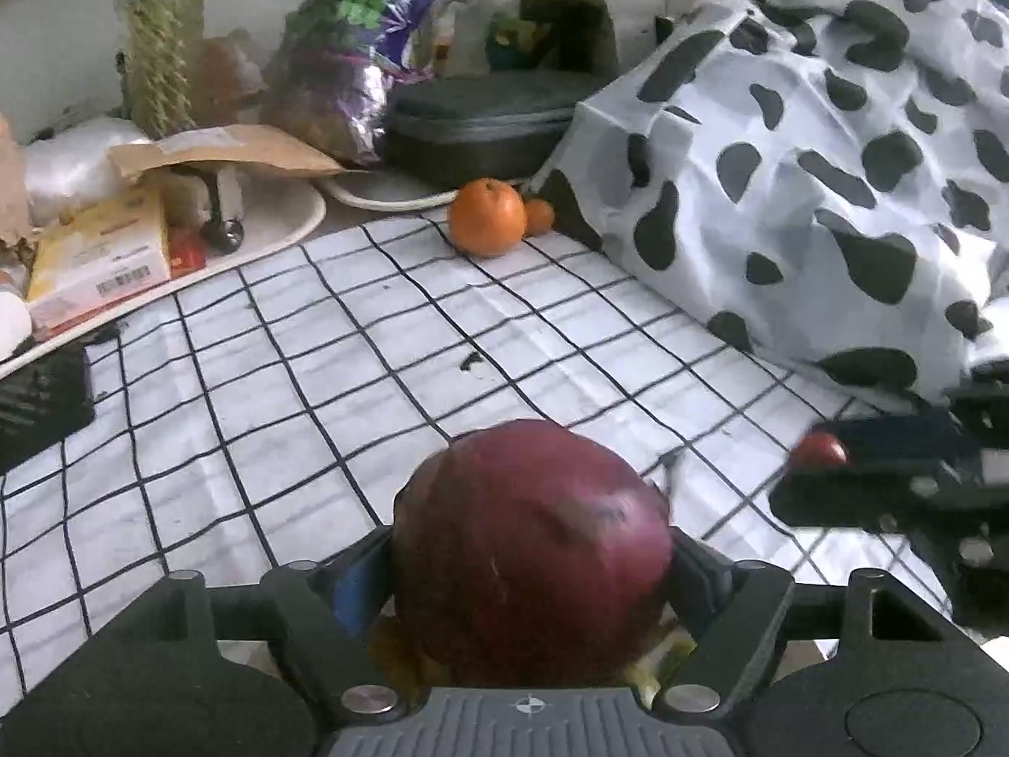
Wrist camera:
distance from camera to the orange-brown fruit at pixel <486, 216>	0.326 m.
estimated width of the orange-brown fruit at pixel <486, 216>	0.050 m.
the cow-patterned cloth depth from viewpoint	0.372 m.
